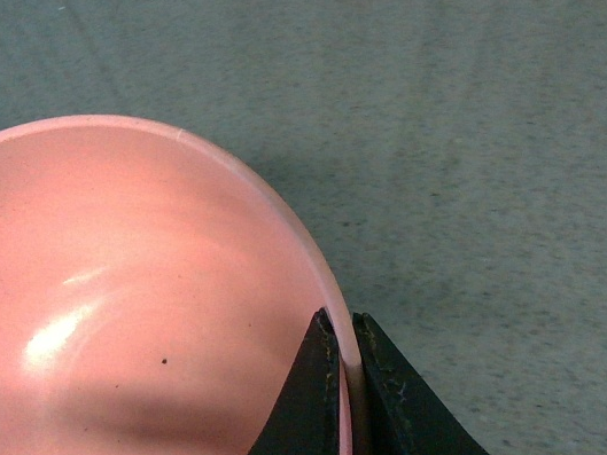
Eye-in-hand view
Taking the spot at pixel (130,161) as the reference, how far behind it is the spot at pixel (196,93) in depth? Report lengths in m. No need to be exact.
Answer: 0.26
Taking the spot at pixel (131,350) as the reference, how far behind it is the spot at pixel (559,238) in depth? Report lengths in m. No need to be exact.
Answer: 0.14
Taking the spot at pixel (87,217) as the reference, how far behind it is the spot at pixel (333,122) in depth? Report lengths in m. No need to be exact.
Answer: 0.21
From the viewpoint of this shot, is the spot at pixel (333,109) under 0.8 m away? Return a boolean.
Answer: true
